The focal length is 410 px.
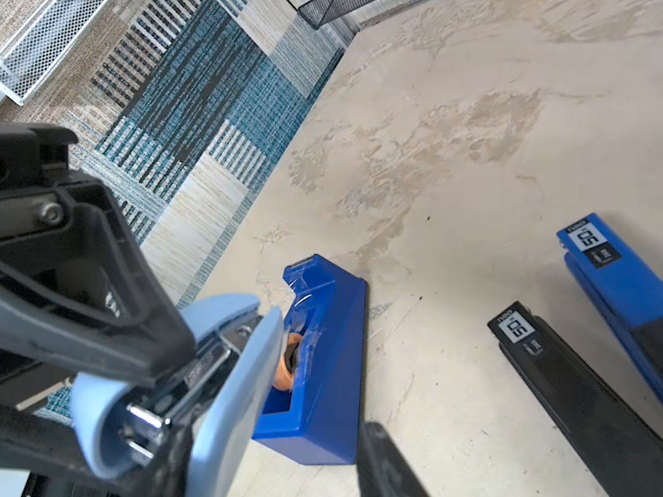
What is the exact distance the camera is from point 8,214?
11.1 cm

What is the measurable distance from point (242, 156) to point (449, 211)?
18.01 inches

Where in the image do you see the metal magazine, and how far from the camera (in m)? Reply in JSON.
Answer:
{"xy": [198, 362], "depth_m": 0.106}

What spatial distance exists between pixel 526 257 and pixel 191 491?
0.962 feet

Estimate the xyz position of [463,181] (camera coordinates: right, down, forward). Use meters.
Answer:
(0.120, -0.061, 0.402)

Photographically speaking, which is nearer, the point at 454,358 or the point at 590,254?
the point at 590,254

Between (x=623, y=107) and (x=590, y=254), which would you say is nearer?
(x=590, y=254)

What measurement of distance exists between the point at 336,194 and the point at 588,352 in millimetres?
326

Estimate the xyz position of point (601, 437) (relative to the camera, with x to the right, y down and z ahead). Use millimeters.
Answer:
(111, 73, 196)

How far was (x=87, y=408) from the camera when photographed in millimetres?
91

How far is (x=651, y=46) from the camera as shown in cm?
34.5

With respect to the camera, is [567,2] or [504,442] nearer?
[504,442]

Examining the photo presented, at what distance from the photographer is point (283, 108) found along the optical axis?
774mm

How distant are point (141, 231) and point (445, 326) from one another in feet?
1.707

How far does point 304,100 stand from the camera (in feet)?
2.621

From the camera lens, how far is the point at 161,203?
66.7 centimetres

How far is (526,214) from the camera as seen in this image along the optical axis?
1.115 ft

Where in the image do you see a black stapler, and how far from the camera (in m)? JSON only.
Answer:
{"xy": [616, 426], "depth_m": 0.195}

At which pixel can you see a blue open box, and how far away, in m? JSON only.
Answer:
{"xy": [322, 356], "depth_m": 0.327}

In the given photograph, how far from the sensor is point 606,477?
0.188m
